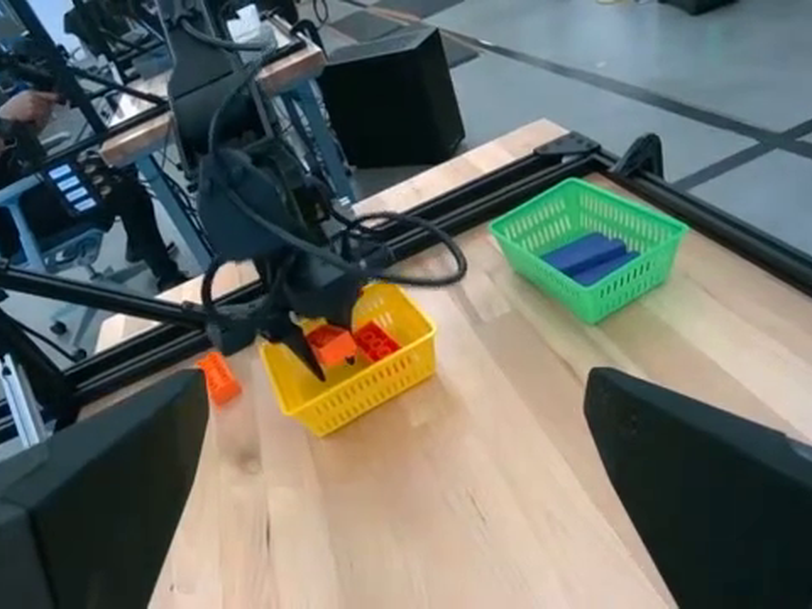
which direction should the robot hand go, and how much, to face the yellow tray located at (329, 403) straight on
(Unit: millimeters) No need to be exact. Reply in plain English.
34 mm to the left and 196 mm down, roughly.
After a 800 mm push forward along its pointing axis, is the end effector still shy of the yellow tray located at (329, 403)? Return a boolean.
false
